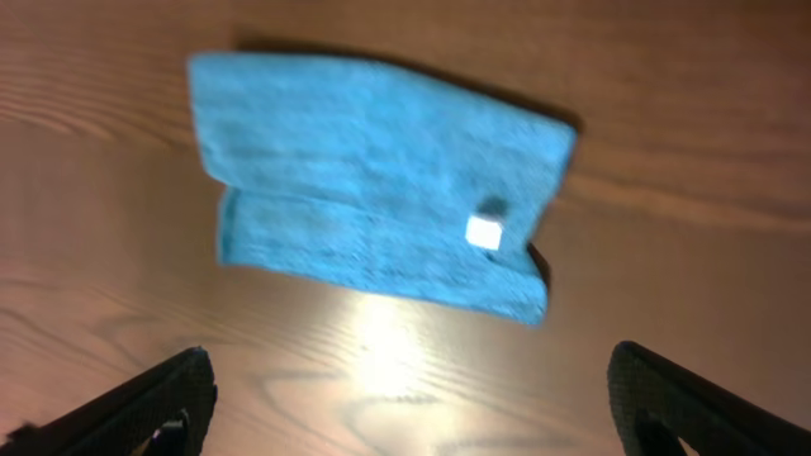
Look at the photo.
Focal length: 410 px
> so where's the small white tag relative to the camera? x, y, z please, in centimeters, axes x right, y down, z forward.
[5.8, 0.7, 29.1]
